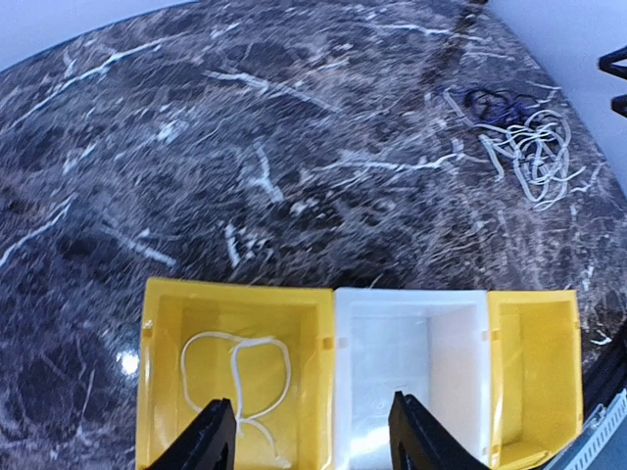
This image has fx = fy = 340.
Input: Would you need to subtract from the yellow bin at 536,348's x-coordinate to reach the centre's x?
Output: Yes.
Input: Of the left or right border of the picture, which does the yellow bin at 536,348 sit nearer to?
Output: Right.
